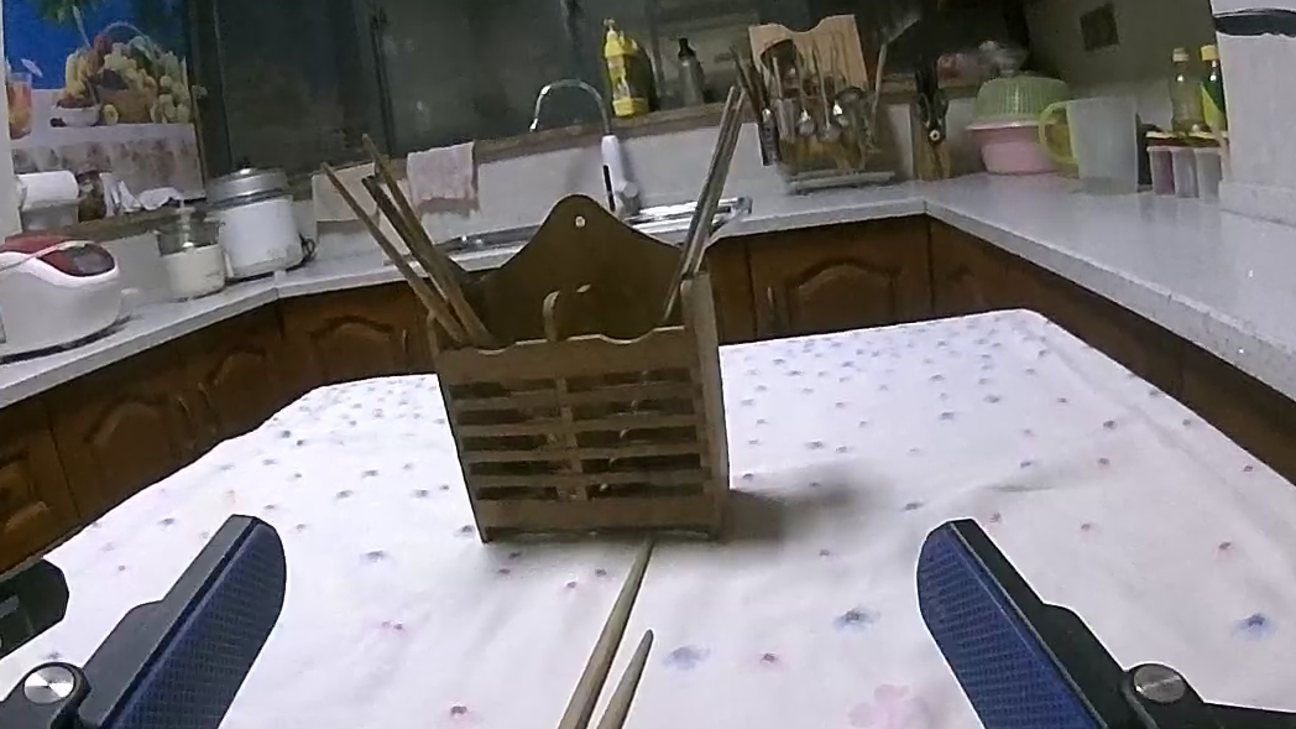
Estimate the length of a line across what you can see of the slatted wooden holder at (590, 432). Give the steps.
Actual size ~ 14.9 cm
Edge pixels: (457, 448), (721, 402)
Size in pixels = sqrt((721 - 457)**2 + (448 - 402)**2) = 268 px
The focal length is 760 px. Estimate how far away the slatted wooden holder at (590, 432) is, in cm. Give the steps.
Depth = focal length * actual size / size in pixels = 760 * 14.9 / 268 = 42.3 cm
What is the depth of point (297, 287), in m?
1.65
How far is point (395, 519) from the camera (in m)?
0.47
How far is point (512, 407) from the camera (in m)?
0.41
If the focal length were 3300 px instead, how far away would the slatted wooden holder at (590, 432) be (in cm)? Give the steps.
Depth = focal length * actual size / size in pixels = 3300 * 14.9 / 268 = 183.5 cm
